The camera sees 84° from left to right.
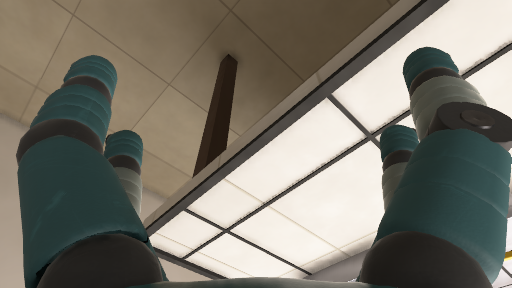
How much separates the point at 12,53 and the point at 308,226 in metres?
1.306

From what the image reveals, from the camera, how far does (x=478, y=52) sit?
0.304m

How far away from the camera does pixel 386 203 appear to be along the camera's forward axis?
0.106m

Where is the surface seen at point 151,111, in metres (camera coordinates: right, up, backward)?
(-0.471, 0.146, -1.274)

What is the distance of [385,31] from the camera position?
0.937 feet

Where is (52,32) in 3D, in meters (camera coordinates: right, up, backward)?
(-0.758, 0.415, -1.054)

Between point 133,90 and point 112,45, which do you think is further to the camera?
point 133,90

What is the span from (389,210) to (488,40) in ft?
1.132

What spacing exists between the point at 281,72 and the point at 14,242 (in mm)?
1205

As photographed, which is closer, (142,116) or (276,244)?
(276,244)

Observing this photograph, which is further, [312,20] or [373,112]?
[312,20]

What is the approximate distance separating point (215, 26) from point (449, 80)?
1058 mm

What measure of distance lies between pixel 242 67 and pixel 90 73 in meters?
1.076

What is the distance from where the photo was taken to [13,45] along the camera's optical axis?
108.6 cm

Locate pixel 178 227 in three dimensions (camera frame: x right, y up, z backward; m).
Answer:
(-0.141, -0.151, -0.513)

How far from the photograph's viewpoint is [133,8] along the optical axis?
3.278 feet

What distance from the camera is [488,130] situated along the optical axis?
66 mm

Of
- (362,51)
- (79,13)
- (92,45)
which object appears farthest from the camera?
(92,45)

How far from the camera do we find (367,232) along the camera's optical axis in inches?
20.47

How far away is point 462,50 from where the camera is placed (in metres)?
0.302

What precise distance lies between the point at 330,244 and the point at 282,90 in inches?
30.77

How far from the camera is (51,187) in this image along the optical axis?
0.055 m

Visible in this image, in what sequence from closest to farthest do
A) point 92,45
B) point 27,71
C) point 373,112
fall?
point 373,112, point 92,45, point 27,71
